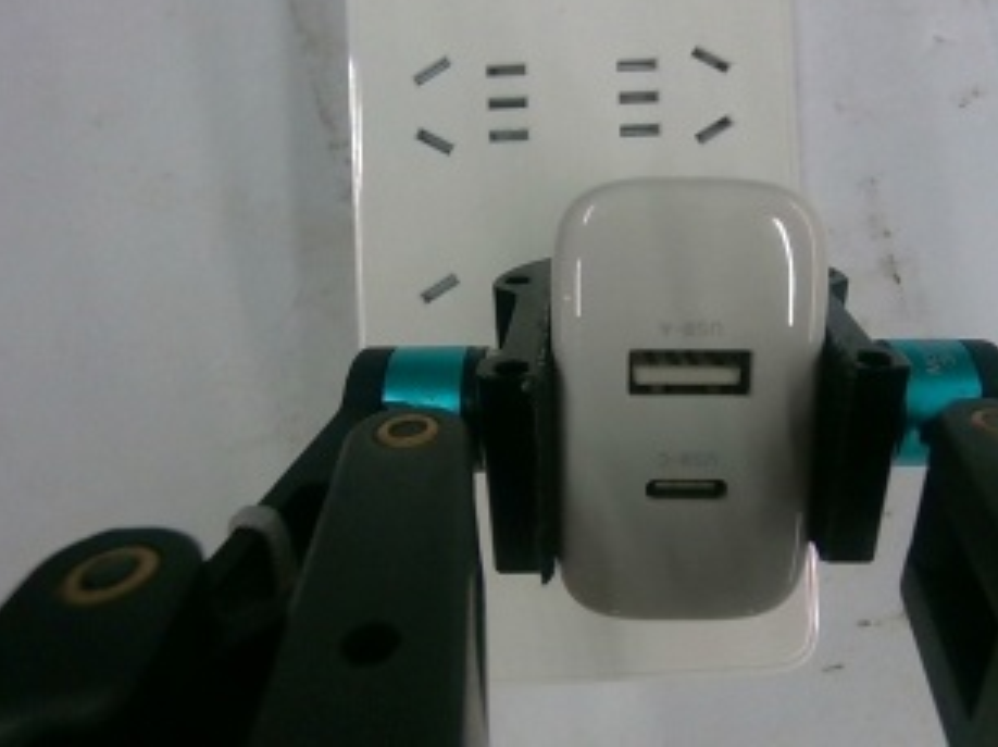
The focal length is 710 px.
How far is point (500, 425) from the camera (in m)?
0.09
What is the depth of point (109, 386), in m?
0.16
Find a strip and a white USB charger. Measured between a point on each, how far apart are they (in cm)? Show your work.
Strip: at (569, 96), depth ≈ 13.2 cm
White USB charger: at (683, 393), depth ≈ 9.2 cm
Offset across the image ≈ 5.6 cm
Depth offset = 13.2 - 9.2 = 4.0 cm
Distance = sqrt(offset across the image^2 + depth offset^2) = sqrt(5.6^2 + 4.0^2) = 6.9 cm
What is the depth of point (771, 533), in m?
0.10
